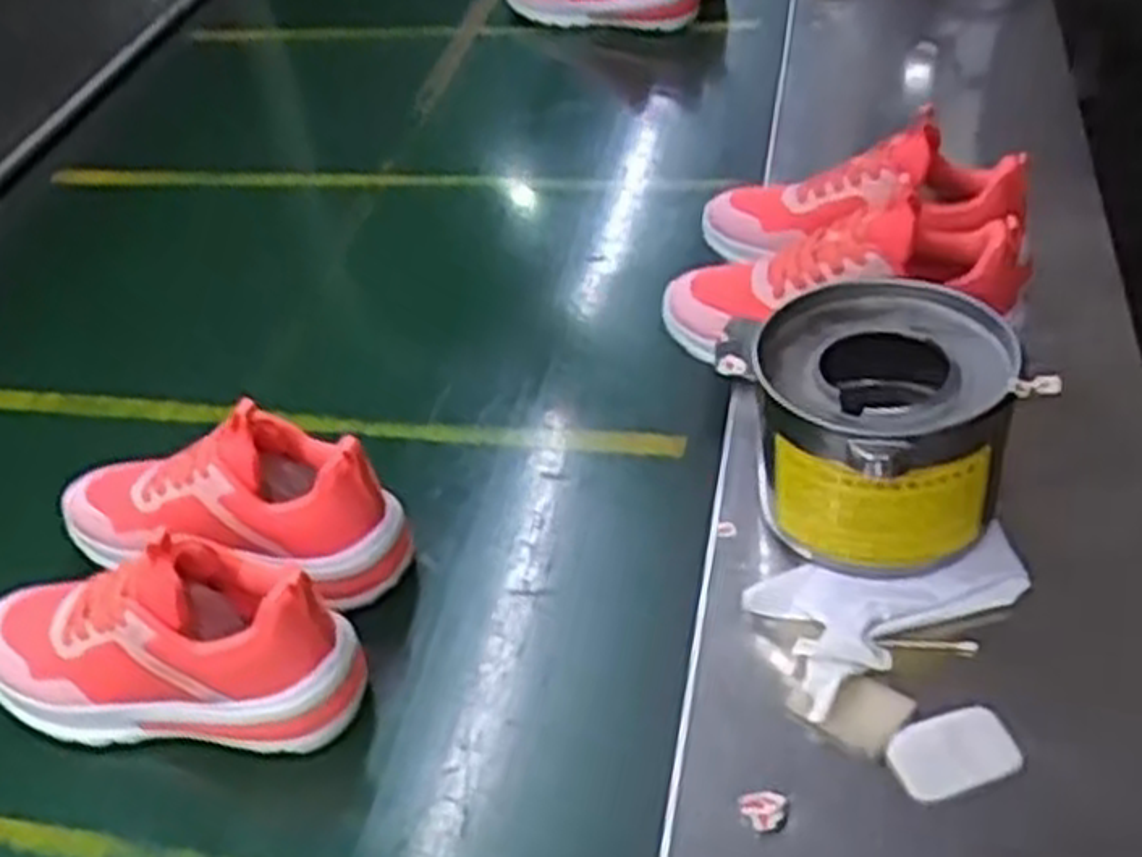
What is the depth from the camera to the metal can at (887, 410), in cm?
70.0
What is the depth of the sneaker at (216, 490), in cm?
76.7
